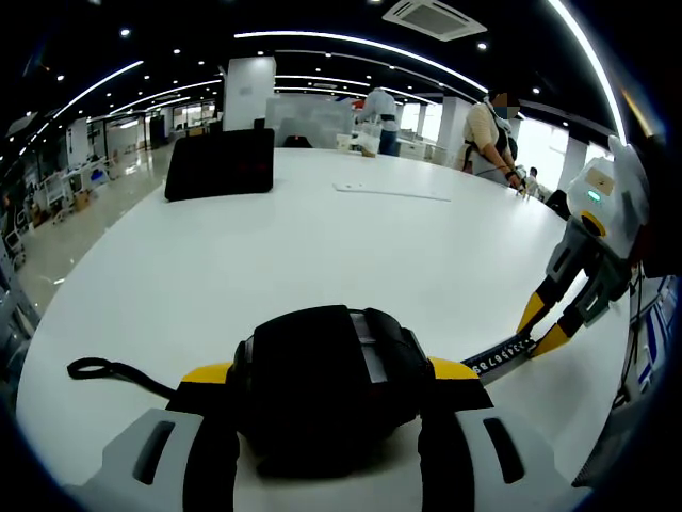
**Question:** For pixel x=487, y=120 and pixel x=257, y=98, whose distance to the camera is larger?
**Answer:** pixel x=257, y=98

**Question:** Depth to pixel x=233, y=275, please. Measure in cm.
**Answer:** 21.2

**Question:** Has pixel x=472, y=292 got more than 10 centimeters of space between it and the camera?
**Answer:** yes

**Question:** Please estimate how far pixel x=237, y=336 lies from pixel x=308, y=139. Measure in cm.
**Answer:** 108.0

